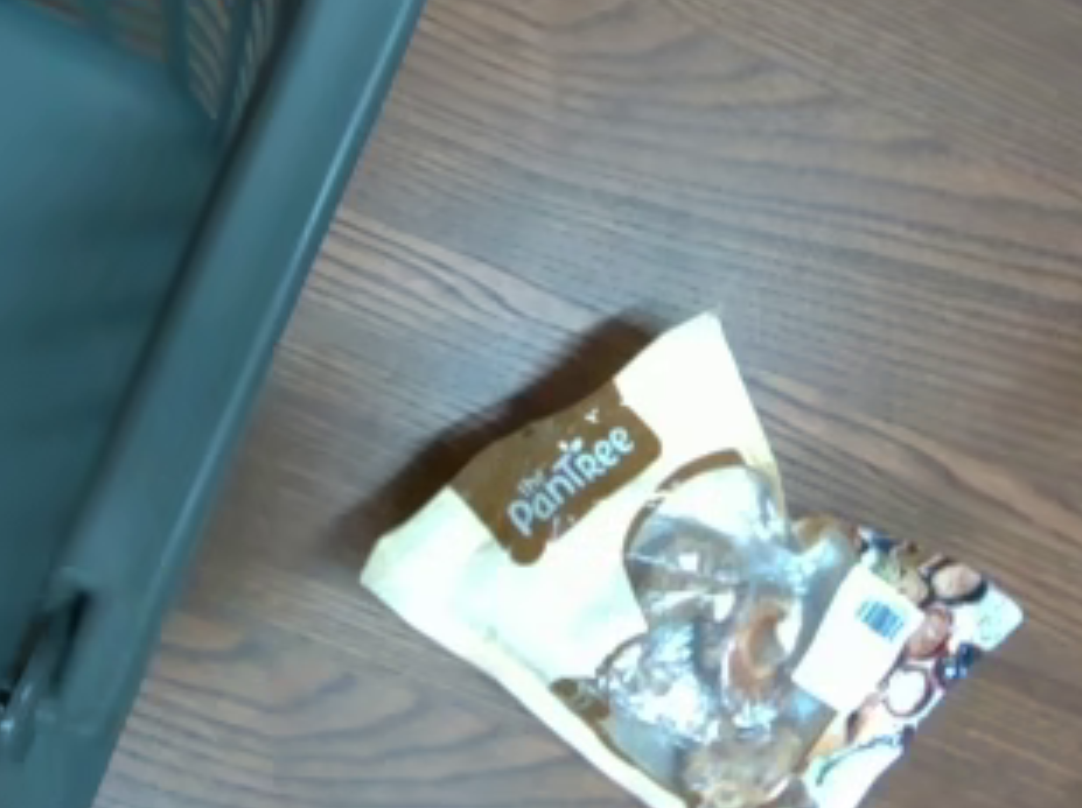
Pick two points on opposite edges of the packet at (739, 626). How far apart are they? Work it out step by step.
Actual size ≈ 19.7 cm
Edge pixels: (518, 432), (895, 762)
Size in pixels = sqrt((895 - 518)^2 + (762 - 432)^2) = 501 px
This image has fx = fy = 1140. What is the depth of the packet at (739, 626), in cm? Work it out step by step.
Depth = focal length * actual size / size in pixels = 1140 * 19.7 / 501 = 44.8 cm
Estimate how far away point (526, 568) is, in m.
0.41
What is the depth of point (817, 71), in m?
0.47
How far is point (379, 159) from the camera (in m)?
0.44
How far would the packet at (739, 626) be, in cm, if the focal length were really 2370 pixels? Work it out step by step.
Depth = focal length * actual size / size in pixels = 2370 * 19.7 / 501 = 93.2 cm
